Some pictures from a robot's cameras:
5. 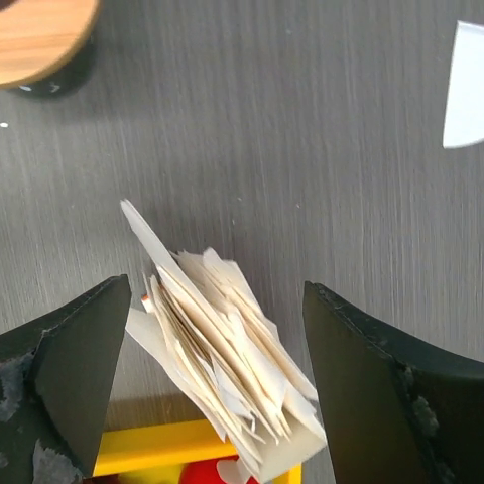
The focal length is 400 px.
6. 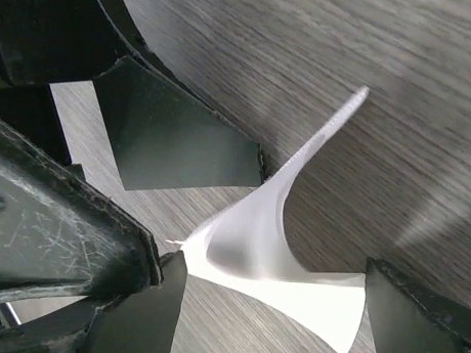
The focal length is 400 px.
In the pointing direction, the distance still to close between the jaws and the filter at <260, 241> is 27 millimetres.
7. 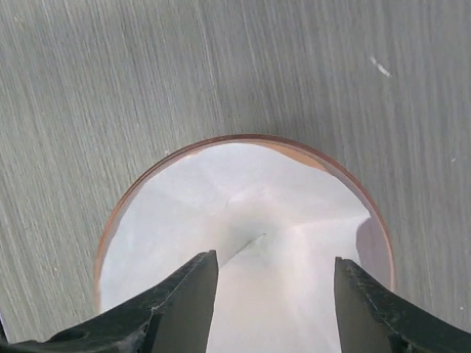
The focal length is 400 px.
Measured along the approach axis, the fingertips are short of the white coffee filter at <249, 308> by 8 millimetres.
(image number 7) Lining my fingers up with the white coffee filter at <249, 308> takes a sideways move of 13 millimetres left.
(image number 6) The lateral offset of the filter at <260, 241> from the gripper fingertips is 7 millimetres left.
